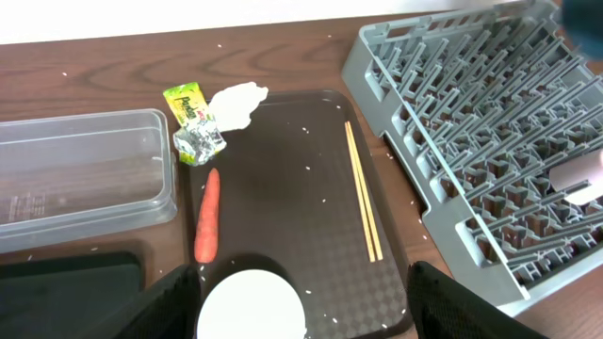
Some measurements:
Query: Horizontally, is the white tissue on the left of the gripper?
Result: Yes.
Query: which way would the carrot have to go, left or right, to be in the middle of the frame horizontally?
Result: right
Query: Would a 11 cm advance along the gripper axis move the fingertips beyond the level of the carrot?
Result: No.
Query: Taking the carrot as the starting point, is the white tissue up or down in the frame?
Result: up
